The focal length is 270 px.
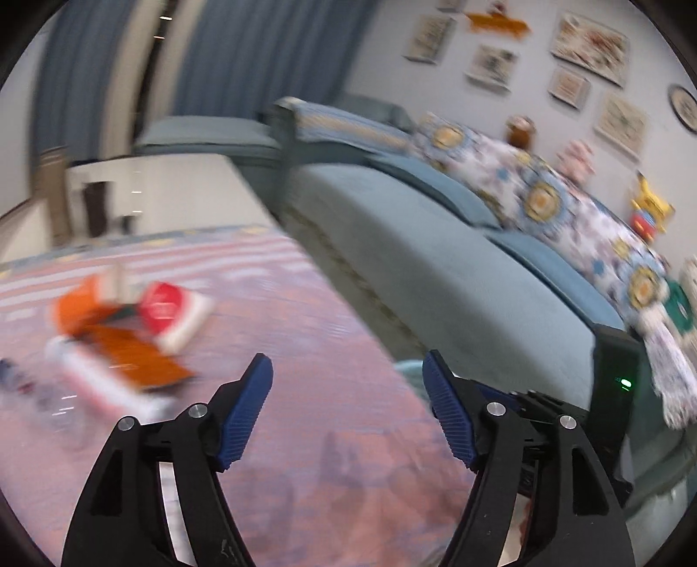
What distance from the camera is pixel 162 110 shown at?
1.32 m

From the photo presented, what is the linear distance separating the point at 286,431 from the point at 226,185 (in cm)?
68.0

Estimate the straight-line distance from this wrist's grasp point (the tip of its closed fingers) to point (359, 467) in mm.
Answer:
165

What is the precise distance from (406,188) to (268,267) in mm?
798

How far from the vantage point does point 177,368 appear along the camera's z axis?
227mm

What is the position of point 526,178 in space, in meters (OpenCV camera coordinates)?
(0.766, -0.473, 0.899)

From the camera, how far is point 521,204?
92.8 centimetres

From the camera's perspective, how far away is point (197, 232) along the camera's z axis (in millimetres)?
441

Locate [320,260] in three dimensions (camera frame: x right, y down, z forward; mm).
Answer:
(-105, -106, 1014)

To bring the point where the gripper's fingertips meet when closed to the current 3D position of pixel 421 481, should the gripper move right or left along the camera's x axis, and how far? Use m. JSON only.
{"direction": "right", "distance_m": 0.076}

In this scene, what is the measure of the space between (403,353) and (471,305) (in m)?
0.27

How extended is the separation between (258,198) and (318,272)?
102.4cm

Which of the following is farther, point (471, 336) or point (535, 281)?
point (535, 281)

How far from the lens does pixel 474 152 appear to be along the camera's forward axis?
3.359ft

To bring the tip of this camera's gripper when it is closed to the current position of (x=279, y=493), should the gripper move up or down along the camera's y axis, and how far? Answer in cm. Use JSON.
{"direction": "down", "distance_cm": 14.4}

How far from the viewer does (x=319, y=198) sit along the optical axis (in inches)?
38.00

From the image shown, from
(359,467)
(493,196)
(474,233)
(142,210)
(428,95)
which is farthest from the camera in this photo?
(428,95)

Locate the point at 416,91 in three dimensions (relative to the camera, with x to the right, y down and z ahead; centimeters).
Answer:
(48.4, -140.3, 149.0)

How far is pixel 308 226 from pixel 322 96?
5.759ft

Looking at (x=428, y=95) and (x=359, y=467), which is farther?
(x=428, y=95)

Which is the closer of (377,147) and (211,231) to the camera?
(211,231)

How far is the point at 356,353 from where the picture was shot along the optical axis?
336 mm

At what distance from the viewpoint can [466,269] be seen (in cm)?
63.7

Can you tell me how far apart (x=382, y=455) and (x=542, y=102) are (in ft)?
5.51

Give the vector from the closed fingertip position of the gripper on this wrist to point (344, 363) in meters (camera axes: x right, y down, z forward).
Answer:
(-0.004, 0.057, 0.188)

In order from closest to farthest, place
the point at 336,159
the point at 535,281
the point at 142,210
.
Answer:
the point at 142,210 < the point at 535,281 < the point at 336,159

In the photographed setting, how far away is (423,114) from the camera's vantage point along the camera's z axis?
150.4 cm
